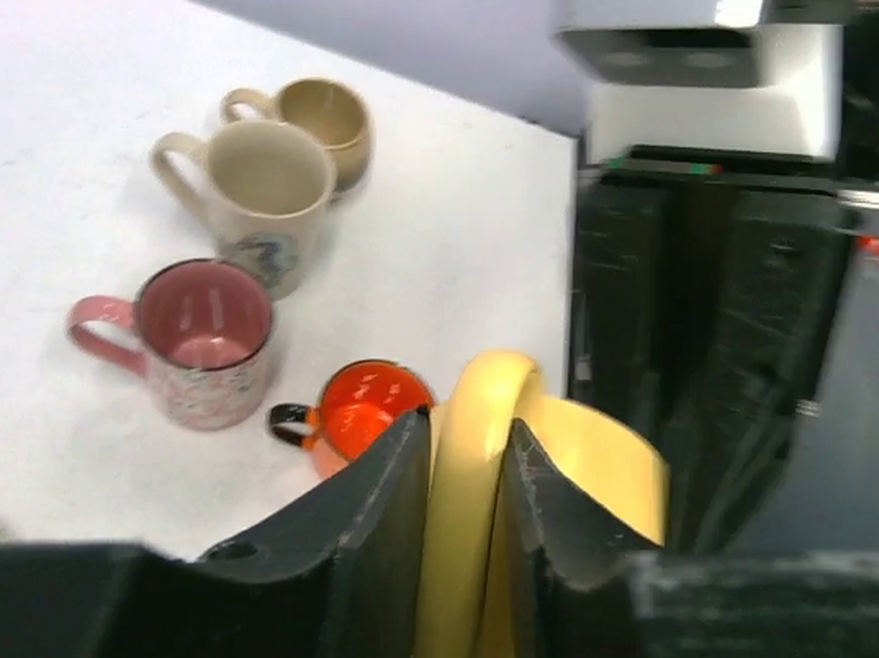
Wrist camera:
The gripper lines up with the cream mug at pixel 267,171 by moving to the left.
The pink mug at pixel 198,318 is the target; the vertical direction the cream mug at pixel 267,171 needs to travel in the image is down.
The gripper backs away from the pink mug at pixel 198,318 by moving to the right.
